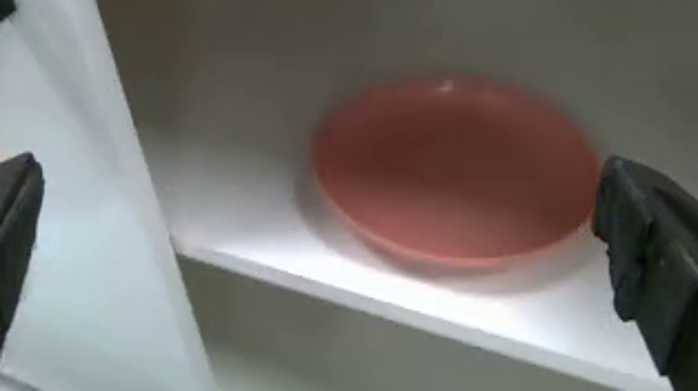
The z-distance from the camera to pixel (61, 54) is 31 centimeters.
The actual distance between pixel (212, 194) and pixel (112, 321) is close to 13 centimeters.
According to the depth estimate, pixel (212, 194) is 44 centimeters from the camera.
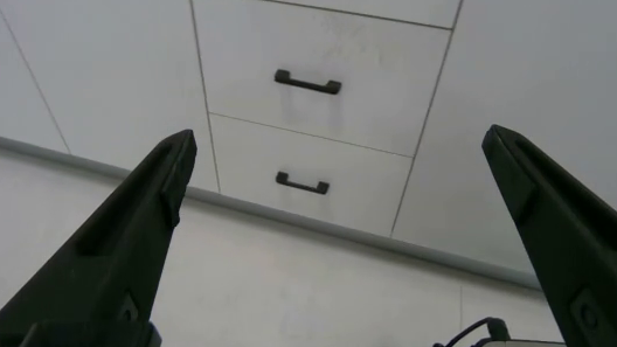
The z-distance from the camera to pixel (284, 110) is 64 centimeters.
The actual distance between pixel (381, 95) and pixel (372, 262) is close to 40 centimeters.
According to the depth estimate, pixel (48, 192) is 95 centimeters from the camera.
